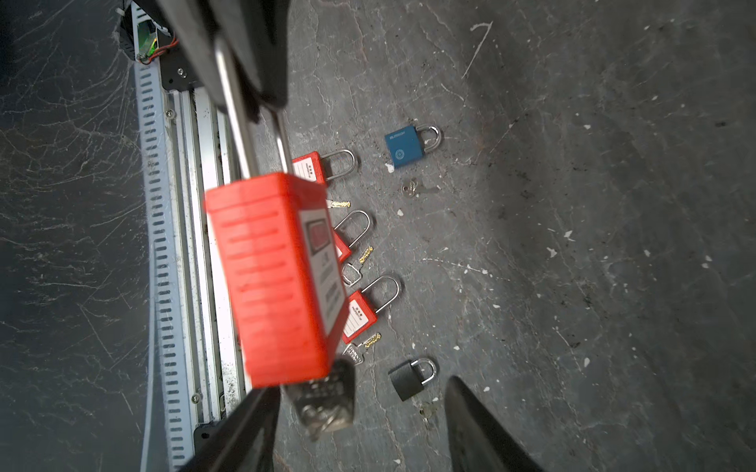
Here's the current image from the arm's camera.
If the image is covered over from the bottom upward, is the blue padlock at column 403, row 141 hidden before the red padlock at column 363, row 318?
No
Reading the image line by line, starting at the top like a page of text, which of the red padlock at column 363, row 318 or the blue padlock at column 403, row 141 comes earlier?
The blue padlock
